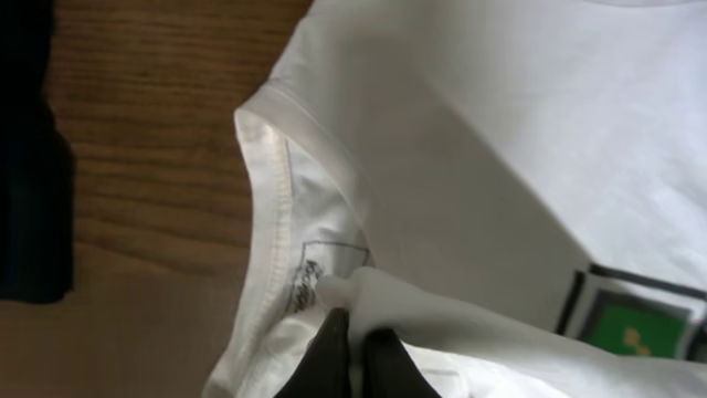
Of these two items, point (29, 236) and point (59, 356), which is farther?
point (59, 356)

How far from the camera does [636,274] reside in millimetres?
188

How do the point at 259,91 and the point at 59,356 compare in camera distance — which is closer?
the point at 259,91

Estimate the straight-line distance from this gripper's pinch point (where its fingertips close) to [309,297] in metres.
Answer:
0.10

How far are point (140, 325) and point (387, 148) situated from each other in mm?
171

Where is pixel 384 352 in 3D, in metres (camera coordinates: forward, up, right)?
(0.070, -0.030, 0.006)

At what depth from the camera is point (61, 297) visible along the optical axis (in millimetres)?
197

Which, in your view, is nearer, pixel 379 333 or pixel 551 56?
pixel 379 333

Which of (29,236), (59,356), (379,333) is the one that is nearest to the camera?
(379,333)

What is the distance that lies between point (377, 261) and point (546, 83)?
0.13 metres

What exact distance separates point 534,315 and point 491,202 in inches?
2.61

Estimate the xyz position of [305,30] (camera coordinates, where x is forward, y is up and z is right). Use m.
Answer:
(0.183, 0.086, -0.026)

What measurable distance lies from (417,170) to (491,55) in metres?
0.07

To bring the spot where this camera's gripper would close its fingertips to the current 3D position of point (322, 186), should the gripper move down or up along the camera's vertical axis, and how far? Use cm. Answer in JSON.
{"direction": "up", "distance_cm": 4.0}

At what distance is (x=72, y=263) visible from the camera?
0.20 m

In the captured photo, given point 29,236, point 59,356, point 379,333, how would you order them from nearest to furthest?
1. point 379,333
2. point 29,236
3. point 59,356

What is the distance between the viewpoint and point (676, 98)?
18.3cm

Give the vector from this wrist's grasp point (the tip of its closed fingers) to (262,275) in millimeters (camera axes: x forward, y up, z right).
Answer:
(95, -7, -48)

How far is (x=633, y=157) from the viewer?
18.3 cm

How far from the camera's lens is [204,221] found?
0.642 ft

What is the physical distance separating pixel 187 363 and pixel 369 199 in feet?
0.46

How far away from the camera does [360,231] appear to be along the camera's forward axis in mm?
188

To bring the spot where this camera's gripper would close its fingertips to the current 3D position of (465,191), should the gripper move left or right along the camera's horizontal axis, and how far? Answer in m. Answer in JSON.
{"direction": "right", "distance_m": 0.059}

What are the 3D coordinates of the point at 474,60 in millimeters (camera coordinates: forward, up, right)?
(182, 71, 61)

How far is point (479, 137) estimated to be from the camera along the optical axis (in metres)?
0.18

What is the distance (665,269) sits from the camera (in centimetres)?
18.7

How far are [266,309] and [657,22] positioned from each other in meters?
0.25
